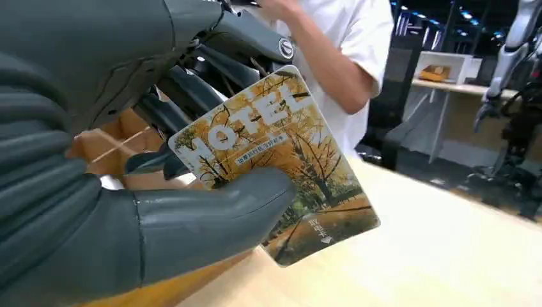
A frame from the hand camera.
> Depth ordering question: the surface at (x=354, y=99) in front of the surface at (x=142, y=144) relative to the camera? Return a boolean.
False
> is the surface at (x=318, y=36) nearer to camera compared to the surface at (x=309, y=261)
Return a boolean.
False
> What is the depth value of the surface at (x=144, y=144)? No need to be exact. Say it as you would aloud.
Eleven inches.
> How far from the surface at (x=142, y=144) is the surface at (x=346, y=134)? No need to be exact. Say it as you would aloud.
Twenty-five inches.
> Guess how far the surface at (x=346, y=134) is from the lens. No need to be exact. Say it as you would aloud.
Thirty-one inches.
> Need depth of the surface at (x=114, y=160) from the camera. No need to be exact. Say it as you would aloud.
Ten inches.
